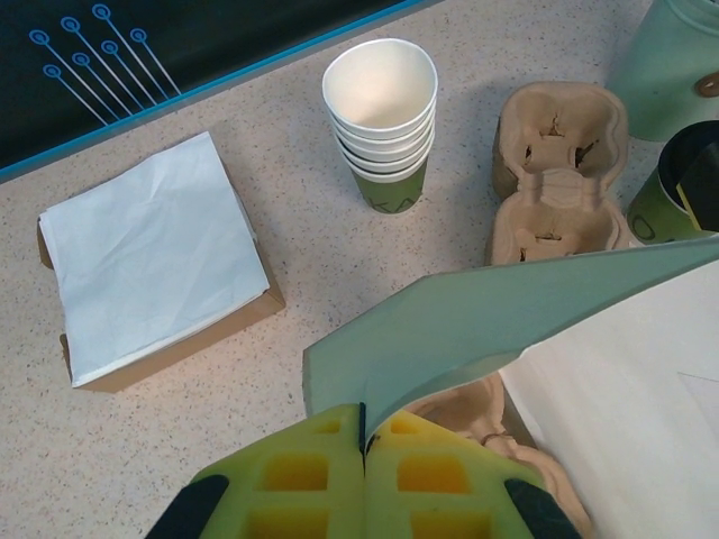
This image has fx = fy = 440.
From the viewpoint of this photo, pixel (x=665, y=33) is 380 millimetres away.
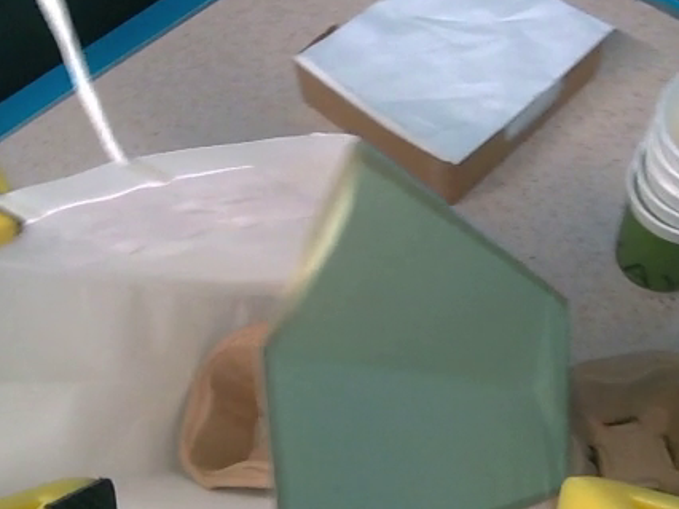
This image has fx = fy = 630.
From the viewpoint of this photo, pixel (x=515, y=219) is 549 millimetres away.
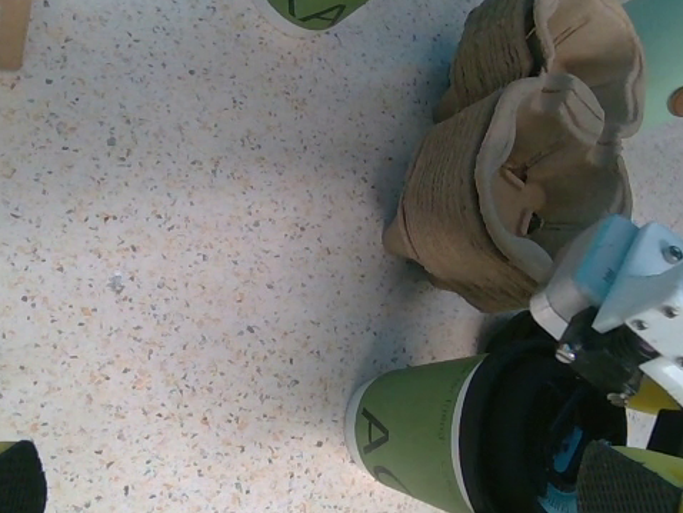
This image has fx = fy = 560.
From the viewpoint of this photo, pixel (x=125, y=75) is 279 millimetres away.
